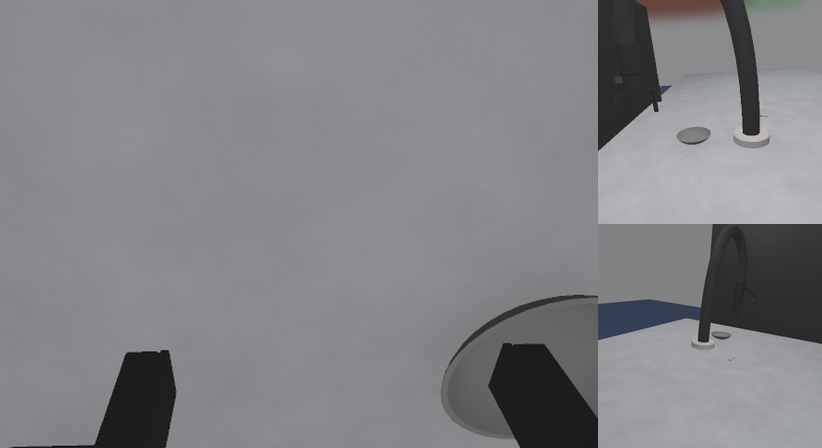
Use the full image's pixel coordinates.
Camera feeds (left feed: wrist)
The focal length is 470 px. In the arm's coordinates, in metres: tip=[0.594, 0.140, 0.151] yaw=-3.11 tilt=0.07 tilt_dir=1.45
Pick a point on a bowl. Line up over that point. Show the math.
Bowl: at (577, 341)
Spot straight below the gripper: (309, 192)
Error right in the image ≈ 0.119 m
Error up in the image ≈ -0.074 m
Image right, in the arm's axes = (cos(yaw), sin(yaw)) = (cos(-3.11), sin(-3.11)) = (-1.000, -0.032)
Image up, in the arm's axes = (-sin(yaw), cos(yaw)) = (0.032, -1.000)
Move = error right · image right + error up · image up = 0.119 · (-1.000, -0.032) + (-0.074) · (0.032, -1.000) = (-0.121, 0.070) m
New position = tip + move = (0.594, 0.140) + (-0.121, 0.070) = (0.473, 0.210) m
Length of the move = √((-0.121)² + 0.070²) = 0.140 m
Lined up already (within 0.02 m)? 0.140 ≥ 0.02, so no
